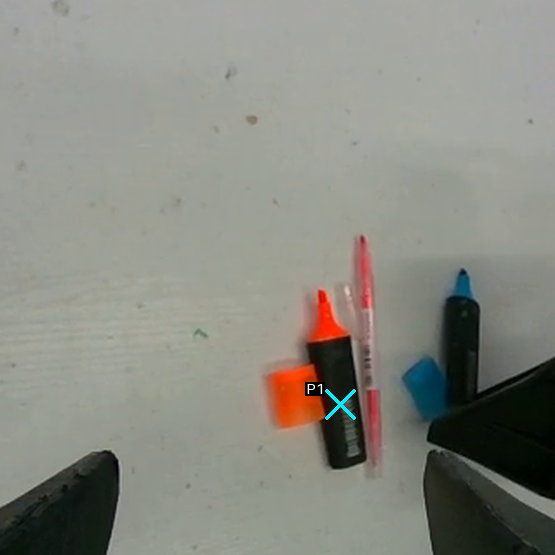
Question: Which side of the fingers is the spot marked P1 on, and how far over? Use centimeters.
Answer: Best guess: 2.3 cm to the right.

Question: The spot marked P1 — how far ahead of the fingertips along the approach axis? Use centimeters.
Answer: 14.1 cm along the approach axis.

